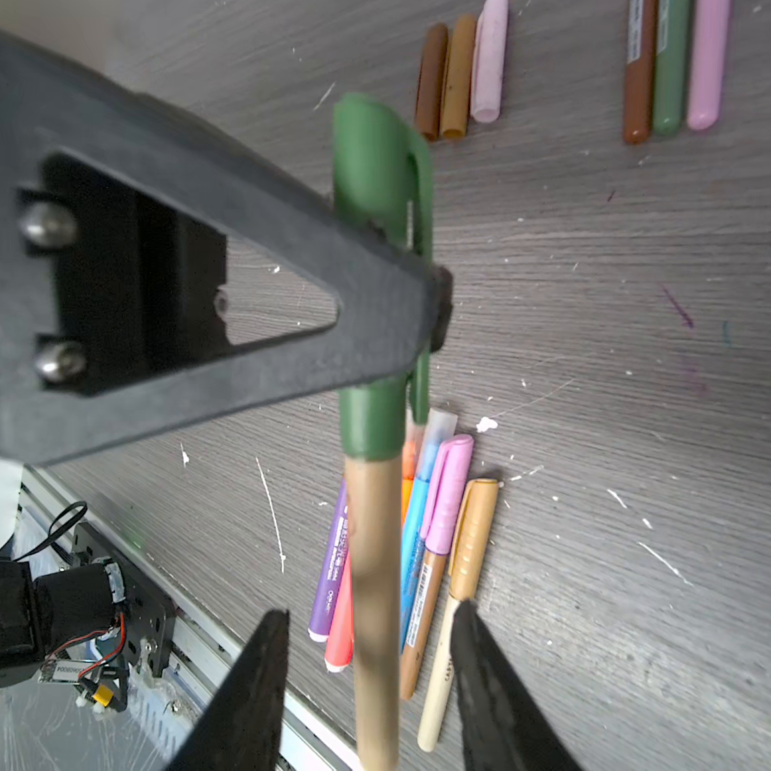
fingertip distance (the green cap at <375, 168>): 8 centimetres
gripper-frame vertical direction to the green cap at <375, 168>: up
